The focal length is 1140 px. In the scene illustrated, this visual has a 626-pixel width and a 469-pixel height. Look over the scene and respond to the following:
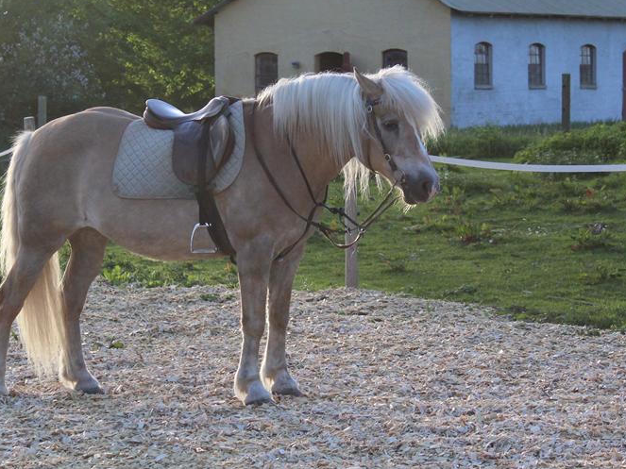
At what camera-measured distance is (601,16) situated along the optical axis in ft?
109

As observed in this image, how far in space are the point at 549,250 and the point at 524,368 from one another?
4821mm

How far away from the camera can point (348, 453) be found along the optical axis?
548 cm

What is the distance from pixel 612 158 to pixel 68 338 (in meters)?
11.4

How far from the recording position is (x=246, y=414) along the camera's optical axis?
6.21m

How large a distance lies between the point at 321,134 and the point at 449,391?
1720 mm

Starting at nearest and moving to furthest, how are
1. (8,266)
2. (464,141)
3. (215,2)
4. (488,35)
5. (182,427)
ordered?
(182,427)
(8,266)
(464,141)
(488,35)
(215,2)

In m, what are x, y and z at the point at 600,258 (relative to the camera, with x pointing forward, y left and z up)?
(11.43, -2.88, -0.24)

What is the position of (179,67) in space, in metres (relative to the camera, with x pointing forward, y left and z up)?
(38.48, 4.50, 5.65)

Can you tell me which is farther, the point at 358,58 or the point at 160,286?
the point at 358,58

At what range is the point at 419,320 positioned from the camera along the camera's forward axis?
9026 mm

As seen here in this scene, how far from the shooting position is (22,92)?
3609 centimetres

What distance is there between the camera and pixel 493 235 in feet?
41.9

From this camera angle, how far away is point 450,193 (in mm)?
15030

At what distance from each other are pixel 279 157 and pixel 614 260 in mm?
5835

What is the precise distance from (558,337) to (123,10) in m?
32.5

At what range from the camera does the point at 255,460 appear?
17.5ft

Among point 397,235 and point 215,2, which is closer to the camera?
point 397,235

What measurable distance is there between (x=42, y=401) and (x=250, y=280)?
142 cm

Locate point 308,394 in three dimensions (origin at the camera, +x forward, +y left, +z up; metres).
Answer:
(6.66, 0.03, -0.93)

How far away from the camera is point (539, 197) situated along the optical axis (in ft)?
47.7

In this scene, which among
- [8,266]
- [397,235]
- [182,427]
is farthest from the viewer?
[397,235]

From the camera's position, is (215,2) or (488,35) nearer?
(488,35)
